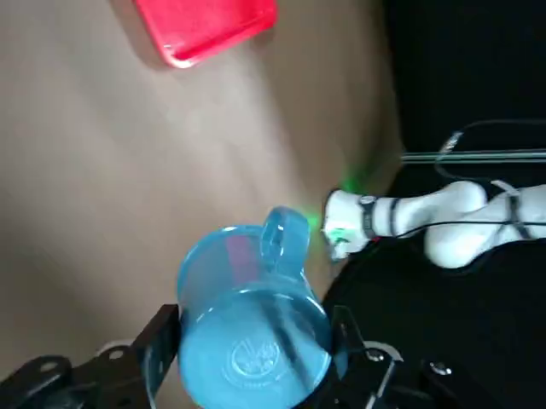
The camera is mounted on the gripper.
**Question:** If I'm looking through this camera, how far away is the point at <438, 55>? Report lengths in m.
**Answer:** 1.109 metres

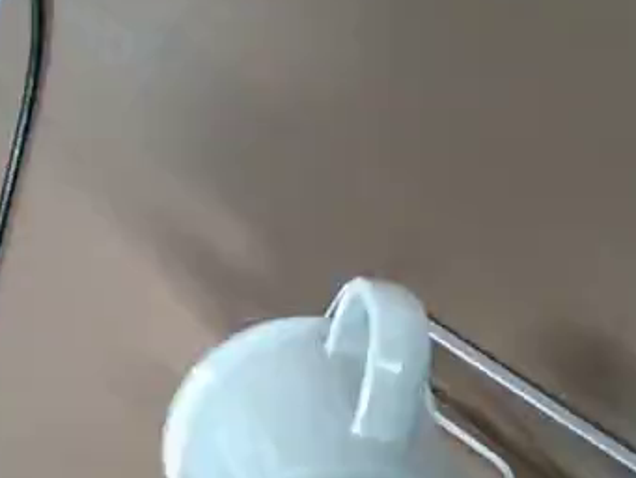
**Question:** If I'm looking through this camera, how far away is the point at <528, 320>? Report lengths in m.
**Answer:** 0.282 metres

